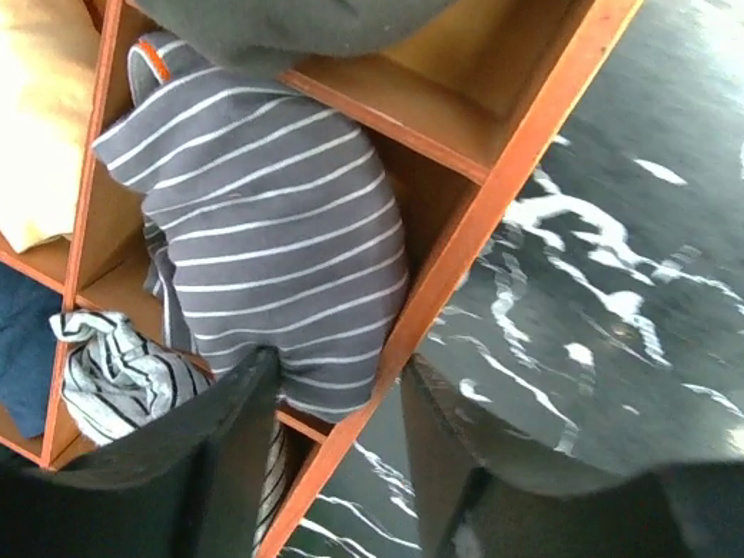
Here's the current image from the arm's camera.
Operator: Is the grey cloth @ [271, 202] found on the right side of the jaws from the camera's view?
Robot: no
Operator: how far forward must the claw go to be level with the grey cloth @ [271, 202]
Write numbers in words.
Robot: one centimetre
